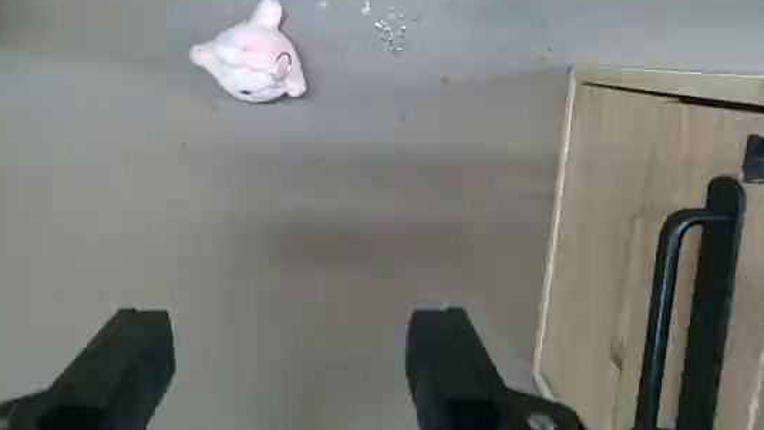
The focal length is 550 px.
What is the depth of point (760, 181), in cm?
29.1
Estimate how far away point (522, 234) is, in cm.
58.0
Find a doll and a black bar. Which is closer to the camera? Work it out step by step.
Doll: at (251, 60), depth ≈ 48.2 cm
Black bar: at (712, 302), depth ≈ 32.1 cm
Depths: 32.1 < 48.2
Closer: black bar
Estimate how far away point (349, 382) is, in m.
0.613
